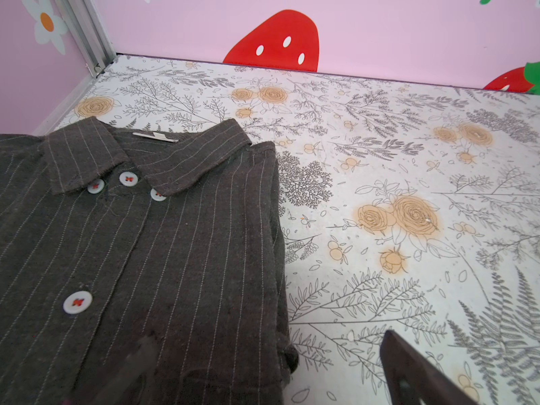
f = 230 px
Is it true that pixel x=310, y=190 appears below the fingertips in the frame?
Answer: no
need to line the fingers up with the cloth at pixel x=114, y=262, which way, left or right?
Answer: left
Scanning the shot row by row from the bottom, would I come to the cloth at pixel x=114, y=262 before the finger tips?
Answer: no
